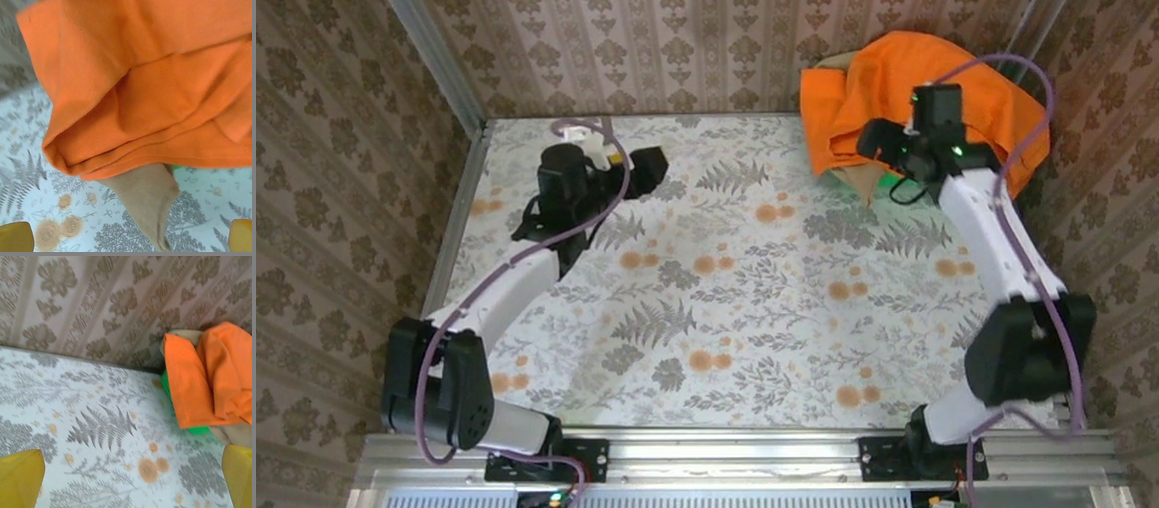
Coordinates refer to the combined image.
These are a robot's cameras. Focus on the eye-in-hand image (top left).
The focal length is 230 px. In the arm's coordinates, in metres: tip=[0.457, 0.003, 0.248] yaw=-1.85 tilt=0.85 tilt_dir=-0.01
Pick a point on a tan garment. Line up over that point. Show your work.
Tan garment: at (147, 194)
Going straight down, the gripper lands at: (183, 232)
Offset right in the picture: about -0.018 m
Offset up in the picture: about 0.033 m
Picture right, in the arm's axes = (cos(yaw), sin(yaw)) = (cos(-1.85), sin(-1.85)) = (-0.276, -0.961)
Picture up, in the arm's axes = (-sin(yaw), cos(yaw)) = (0.961, -0.276)
Move = offset right * picture right + offset up * picture up = -0.018 * (-0.276, -0.961) + 0.033 * (0.961, -0.276) = (0.037, 0.008) m
Goal = tip + move = (0.457, 0.003) + (0.037, 0.008) = (0.494, 0.011) m
Distance to move = sqrt(0.037^2 + 0.008^2) = 0.038 m
Lined up already (within 0.02 m)? 0.038 >= 0.02, so no
